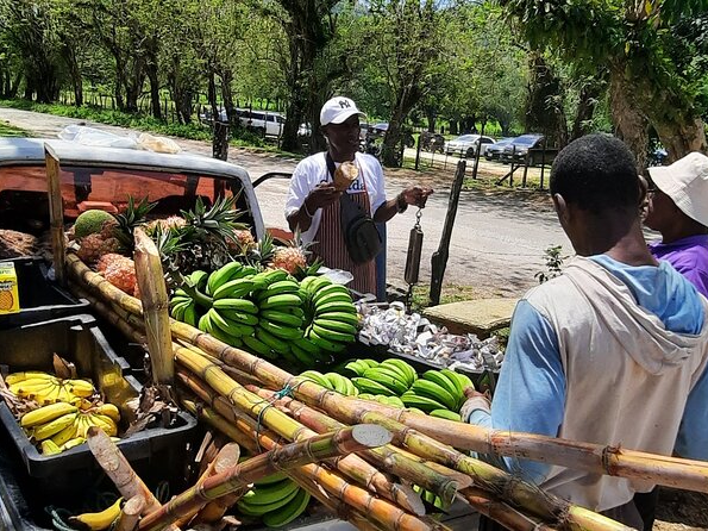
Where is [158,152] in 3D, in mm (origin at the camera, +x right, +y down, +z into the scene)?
(-1428, -823, 4665)

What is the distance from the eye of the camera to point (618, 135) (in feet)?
25.0

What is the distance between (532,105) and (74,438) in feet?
95.1

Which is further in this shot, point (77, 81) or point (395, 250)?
point (77, 81)

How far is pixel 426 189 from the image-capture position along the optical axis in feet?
14.9

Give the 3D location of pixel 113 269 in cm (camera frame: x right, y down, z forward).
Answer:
(-127, 2, 335)

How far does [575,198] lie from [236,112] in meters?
34.5

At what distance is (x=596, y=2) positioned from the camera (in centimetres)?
512

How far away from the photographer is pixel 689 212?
2961mm

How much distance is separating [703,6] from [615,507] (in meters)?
4.39

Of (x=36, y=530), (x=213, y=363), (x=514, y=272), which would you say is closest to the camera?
(x=36, y=530)

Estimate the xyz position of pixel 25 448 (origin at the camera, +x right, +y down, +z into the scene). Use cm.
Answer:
(-102, 57, 197)

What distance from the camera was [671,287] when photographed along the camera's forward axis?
6.11 feet

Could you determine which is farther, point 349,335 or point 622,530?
point 349,335

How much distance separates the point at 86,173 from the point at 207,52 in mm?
24285

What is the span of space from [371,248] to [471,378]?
1.85 m

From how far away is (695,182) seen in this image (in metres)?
2.92

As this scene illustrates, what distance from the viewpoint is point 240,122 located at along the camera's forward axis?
3420cm

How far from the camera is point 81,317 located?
122 inches

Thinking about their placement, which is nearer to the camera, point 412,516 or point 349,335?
point 412,516

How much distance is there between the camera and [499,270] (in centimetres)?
1124

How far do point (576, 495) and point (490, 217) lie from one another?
15449 mm

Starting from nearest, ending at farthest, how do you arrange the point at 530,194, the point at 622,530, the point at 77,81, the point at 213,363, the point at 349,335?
the point at 622,530, the point at 213,363, the point at 349,335, the point at 530,194, the point at 77,81
